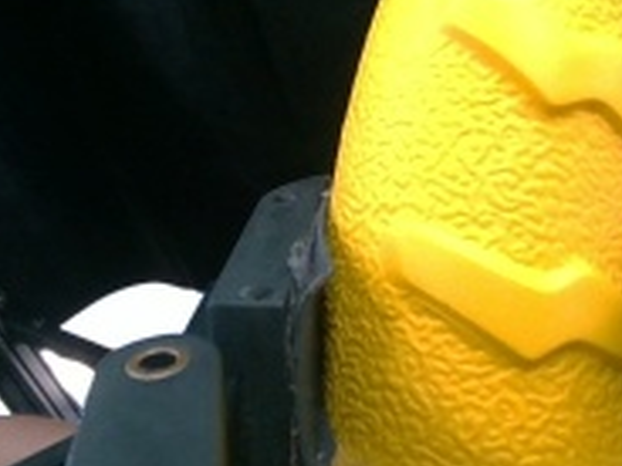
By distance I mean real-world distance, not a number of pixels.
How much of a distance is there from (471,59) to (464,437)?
4.1cm

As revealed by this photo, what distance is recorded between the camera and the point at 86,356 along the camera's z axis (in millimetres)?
1525

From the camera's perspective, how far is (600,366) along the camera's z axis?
0.256 ft

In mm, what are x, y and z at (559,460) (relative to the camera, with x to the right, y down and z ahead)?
(27, 25, 78)

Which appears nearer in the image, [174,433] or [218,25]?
[174,433]

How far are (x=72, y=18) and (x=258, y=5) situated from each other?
0.30m

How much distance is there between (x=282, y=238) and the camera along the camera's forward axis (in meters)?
0.09

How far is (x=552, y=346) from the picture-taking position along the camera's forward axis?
0.249 feet

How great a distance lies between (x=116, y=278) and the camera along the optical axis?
1.54m

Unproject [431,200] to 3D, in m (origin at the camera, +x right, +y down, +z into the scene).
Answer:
(0.013, -0.003, 0.078)

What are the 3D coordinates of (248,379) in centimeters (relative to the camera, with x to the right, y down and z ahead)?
(-0.6, 1.5, 7.9)

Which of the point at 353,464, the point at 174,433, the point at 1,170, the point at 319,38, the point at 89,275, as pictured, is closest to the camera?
the point at 174,433

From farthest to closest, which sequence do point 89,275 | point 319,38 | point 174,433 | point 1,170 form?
point 89,275, point 1,170, point 319,38, point 174,433

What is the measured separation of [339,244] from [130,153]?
1.30 m

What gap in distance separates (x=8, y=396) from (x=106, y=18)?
80.5cm

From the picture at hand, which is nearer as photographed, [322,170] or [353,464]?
[353,464]

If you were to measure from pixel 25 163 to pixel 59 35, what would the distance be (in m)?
0.27

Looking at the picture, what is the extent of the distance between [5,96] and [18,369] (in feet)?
1.76

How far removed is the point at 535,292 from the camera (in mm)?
75

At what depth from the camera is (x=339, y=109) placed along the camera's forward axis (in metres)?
1.22

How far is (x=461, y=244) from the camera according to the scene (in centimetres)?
7.7

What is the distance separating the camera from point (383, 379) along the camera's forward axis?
83 mm
